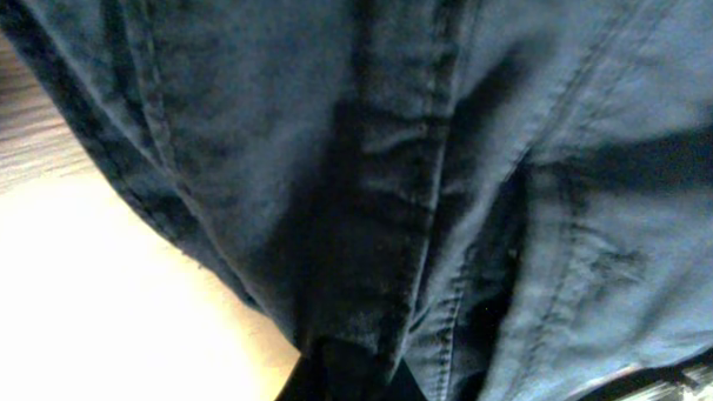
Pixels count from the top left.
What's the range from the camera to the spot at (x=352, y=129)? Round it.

11 cm

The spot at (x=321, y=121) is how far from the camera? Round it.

11 cm

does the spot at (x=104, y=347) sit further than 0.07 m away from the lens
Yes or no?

yes

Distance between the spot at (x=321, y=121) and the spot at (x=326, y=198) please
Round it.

2 cm

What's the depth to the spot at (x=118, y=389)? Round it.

15 cm

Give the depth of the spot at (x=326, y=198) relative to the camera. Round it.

12 cm

